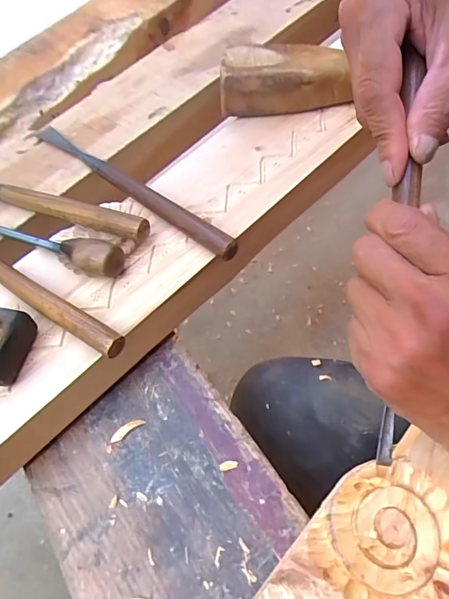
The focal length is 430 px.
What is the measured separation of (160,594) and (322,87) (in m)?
0.431

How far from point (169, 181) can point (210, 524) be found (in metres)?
0.273

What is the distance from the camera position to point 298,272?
1075mm

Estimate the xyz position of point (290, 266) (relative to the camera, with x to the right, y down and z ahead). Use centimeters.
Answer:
(16.5, -8.2, 107.7)

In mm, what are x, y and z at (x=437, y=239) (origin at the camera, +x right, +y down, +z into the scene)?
(105, -30, 209)

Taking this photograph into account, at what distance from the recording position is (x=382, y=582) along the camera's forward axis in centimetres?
22.0

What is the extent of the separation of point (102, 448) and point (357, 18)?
12.61 inches

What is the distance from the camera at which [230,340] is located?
3.185ft

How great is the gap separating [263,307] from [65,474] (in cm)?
75.6

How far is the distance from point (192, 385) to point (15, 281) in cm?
15.7

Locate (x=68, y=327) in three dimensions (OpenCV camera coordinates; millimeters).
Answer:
(-108, 20, 298)

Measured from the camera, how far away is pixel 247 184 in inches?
15.02

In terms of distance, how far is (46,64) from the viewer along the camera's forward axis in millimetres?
522

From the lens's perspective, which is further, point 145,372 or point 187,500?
point 145,372

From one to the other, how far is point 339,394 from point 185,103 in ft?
1.111

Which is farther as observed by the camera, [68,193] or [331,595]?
[68,193]

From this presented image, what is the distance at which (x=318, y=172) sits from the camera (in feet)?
1.297

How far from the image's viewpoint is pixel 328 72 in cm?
40.0

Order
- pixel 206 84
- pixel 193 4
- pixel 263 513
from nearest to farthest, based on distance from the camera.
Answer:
1. pixel 263 513
2. pixel 206 84
3. pixel 193 4

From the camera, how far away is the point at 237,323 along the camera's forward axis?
100.1cm

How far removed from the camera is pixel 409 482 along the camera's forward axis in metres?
0.247

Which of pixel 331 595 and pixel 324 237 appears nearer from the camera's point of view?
pixel 331 595

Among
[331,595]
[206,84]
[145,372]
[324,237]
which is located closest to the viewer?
[331,595]
